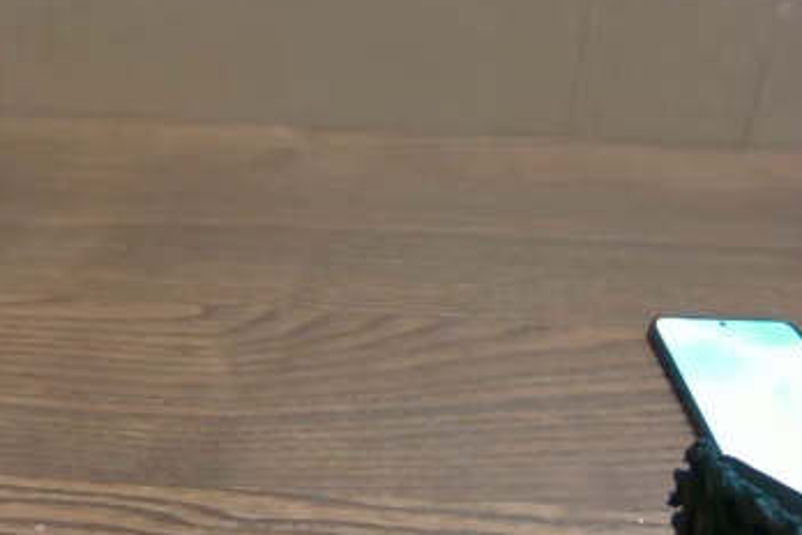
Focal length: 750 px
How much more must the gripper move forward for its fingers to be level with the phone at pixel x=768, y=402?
about 19.6 cm

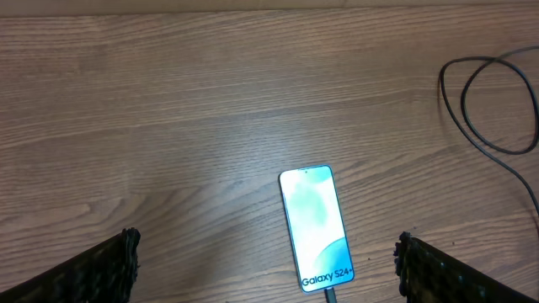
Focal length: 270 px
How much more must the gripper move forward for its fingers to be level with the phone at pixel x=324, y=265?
about 18.3 cm

